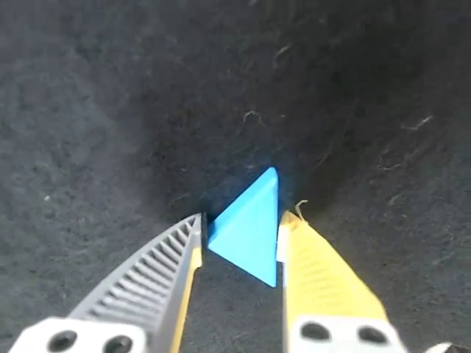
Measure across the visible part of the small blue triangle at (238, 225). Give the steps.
True size ≈ 2.7 cm
Opposite edges: (209, 225), (277, 227)
Apparent size = √((277 - 209)² + (227 - 225)²) = 68 px
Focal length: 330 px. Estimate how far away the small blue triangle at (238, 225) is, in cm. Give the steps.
Distance = focal length · true size / apparent size = 330 · 2.7 / 68 = 13.1 cm
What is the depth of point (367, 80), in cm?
10.7
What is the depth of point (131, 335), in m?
0.071
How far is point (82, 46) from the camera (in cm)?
9.2
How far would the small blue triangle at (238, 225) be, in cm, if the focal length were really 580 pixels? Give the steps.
Distance = focal length · true size / apparent size = 580 · 2.7 / 68 = 23.0 cm
